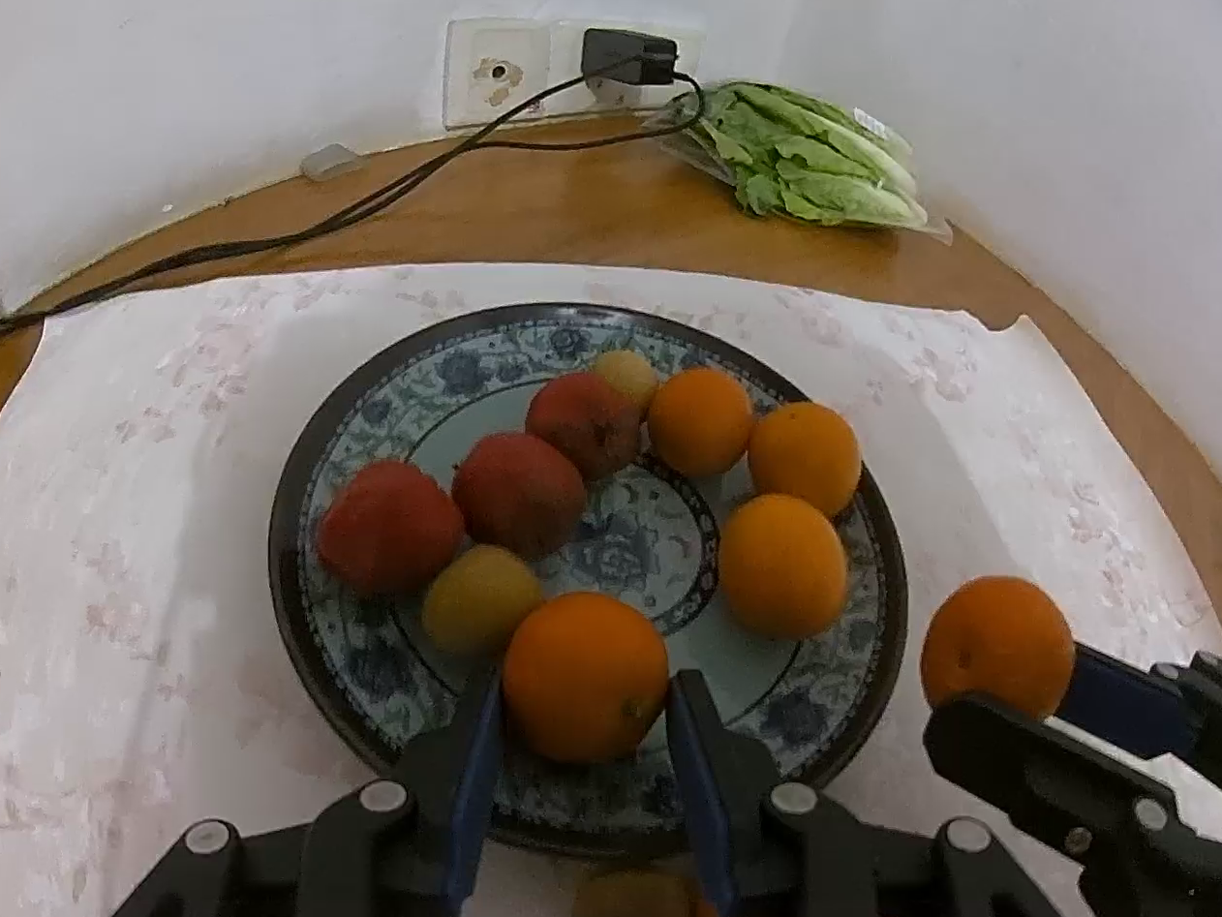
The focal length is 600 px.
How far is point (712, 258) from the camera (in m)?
0.290
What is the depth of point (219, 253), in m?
0.237
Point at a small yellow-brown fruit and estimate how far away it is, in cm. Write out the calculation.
Location: (473, 606)
Edges: (438, 647), (518, 557)
Span in the image = √((518 − 438)² + (647 − 557)²) = 120 px
Real span ≈ 2.6 cm
Distance from the camera = focal length × real span ÷ span in the image = 600 × 2.6 ÷ 120 = 13.0 cm
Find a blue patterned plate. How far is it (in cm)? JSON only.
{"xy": [462, 379], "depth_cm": 18.5}
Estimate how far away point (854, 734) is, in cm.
12.6
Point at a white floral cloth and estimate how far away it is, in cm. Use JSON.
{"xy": [97, 689], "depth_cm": 11.6}
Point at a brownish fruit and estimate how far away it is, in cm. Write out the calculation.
Location: (516, 488)
Edges: (460, 465), (576, 523)
Span in the image = √((576 − 460)² + (523 − 465)²) = 130 px
Real span ≈ 3.1 cm
Distance from the camera = focal length × real span ÷ span in the image = 600 × 3.1 ÷ 130 = 14.3 cm
